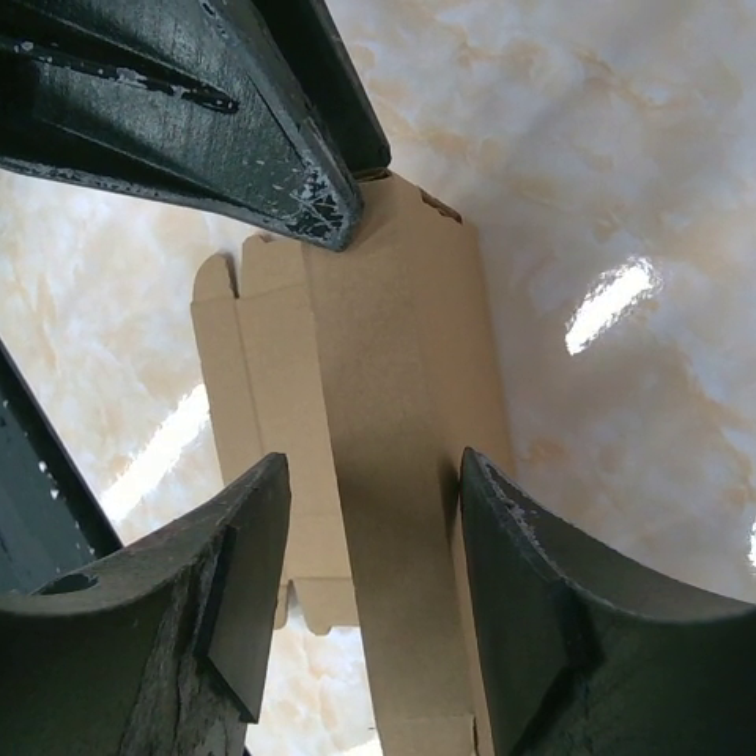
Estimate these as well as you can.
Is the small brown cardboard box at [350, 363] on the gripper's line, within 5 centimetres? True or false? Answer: True
